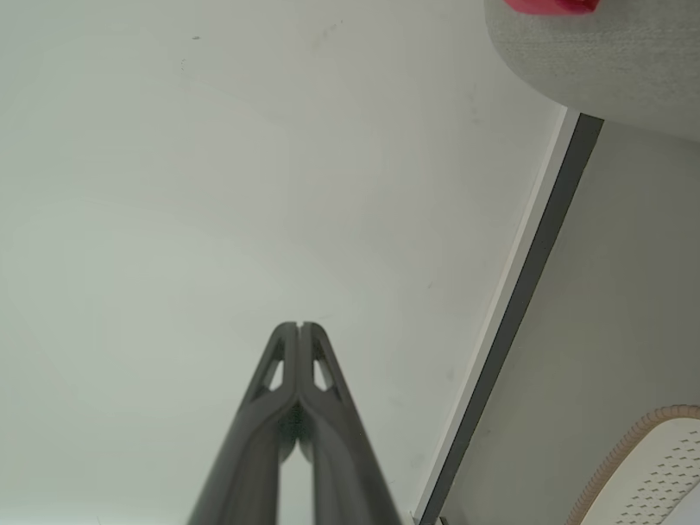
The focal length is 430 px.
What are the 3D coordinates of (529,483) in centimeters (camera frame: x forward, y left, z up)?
(73.9, -31.9, -39.1)

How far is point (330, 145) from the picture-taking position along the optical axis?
24.63 inches

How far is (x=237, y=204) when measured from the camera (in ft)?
2.093

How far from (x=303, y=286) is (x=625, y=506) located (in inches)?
19.81

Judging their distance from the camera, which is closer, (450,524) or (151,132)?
(151,132)

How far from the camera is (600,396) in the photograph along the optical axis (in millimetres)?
630

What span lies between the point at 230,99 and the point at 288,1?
0.139 meters

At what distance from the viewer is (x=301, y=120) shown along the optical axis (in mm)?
607

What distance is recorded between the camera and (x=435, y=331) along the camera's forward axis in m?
0.781

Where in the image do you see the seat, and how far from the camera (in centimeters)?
[686, 51], 20.9 centimeters

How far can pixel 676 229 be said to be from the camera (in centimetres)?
55.7

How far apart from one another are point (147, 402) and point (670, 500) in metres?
0.791

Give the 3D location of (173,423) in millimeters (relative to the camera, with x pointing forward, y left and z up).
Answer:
(787, 356, -323)

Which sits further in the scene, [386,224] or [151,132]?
[386,224]

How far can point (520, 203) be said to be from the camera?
2.314 ft

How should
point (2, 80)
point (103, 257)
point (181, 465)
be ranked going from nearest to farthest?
point (2, 80)
point (103, 257)
point (181, 465)

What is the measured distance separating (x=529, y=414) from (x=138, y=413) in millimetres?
739

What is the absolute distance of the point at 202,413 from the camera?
2.578ft
